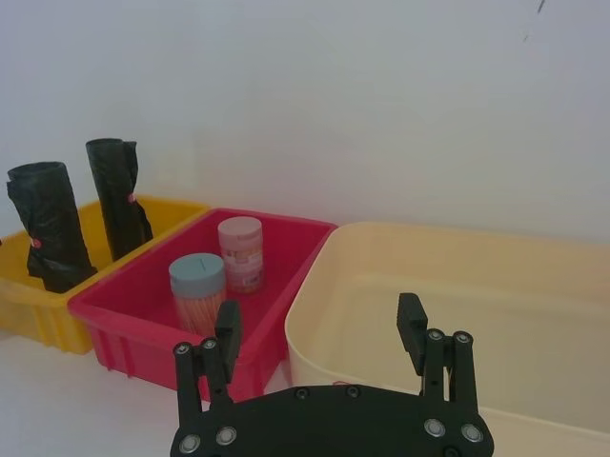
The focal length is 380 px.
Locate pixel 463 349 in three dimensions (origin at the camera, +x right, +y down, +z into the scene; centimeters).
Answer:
(6.0, 4.6, 14.2)

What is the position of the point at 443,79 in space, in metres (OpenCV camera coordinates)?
(0.145, -0.158, 0.394)

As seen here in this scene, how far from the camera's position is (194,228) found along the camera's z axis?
45.0 centimetres

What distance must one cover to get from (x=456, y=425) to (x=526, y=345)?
306 millimetres

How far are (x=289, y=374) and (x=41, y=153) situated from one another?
618mm

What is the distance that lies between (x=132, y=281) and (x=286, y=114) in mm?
270

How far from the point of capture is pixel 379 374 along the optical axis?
326mm

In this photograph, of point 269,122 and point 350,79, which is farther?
point 269,122

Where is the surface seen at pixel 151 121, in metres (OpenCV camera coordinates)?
(-0.231, -0.160, 0.554)

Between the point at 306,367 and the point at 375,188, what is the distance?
0.287m

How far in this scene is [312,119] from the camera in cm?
46.9

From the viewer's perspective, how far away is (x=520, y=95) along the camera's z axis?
0.375m

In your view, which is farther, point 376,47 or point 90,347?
point 376,47

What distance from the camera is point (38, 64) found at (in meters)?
0.583

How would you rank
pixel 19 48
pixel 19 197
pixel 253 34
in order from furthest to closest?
1. pixel 19 48
2. pixel 253 34
3. pixel 19 197

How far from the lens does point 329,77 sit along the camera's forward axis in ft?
1.437

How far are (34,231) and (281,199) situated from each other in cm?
28.7

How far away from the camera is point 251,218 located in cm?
43.3

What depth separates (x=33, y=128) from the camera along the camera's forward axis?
25.10 inches

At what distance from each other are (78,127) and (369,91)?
18.77 inches

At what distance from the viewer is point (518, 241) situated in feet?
1.316

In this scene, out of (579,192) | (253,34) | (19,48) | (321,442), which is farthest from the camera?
(19,48)
